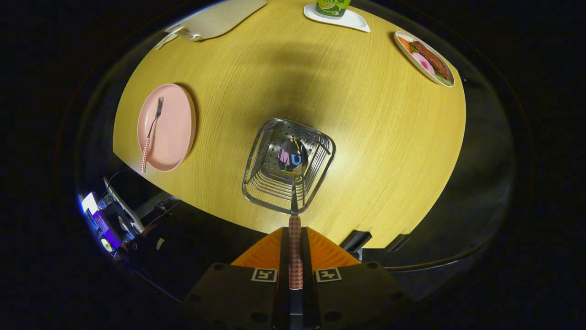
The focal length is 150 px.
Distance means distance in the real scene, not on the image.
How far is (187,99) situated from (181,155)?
0.407ft

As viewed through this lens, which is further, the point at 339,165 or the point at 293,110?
the point at 339,165

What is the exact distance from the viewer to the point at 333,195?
257mm

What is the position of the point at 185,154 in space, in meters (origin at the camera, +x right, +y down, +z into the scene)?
(-0.196, -0.034, 0.211)

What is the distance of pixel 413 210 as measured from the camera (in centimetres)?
27.3

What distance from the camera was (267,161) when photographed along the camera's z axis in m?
0.235

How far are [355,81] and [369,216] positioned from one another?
0.296 m

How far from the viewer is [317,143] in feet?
0.719

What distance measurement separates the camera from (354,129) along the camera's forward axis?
0.214m

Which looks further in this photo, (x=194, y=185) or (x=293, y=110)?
(x=194, y=185)

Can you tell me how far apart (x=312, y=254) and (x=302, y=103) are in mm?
216

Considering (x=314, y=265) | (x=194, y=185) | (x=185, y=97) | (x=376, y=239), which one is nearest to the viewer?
(x=314, y=265)

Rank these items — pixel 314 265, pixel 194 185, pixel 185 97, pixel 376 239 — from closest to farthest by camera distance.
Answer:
pixel 314 265
pixel 185 97
pixel 194 185
pixel 376 239

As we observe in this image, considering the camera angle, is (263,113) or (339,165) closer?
(263,113)

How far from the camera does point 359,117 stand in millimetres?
206

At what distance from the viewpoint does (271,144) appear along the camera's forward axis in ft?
0.732

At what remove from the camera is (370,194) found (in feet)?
0.840

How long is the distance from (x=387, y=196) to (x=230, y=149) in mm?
311

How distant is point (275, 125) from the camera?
8.30 inches

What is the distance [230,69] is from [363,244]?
50.0 cm

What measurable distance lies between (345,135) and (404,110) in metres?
0.132

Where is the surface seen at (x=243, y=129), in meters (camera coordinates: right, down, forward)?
(-0.085, -0.077, 0.221)

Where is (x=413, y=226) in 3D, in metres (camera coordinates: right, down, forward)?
(0.326, 0.177, 0.298)
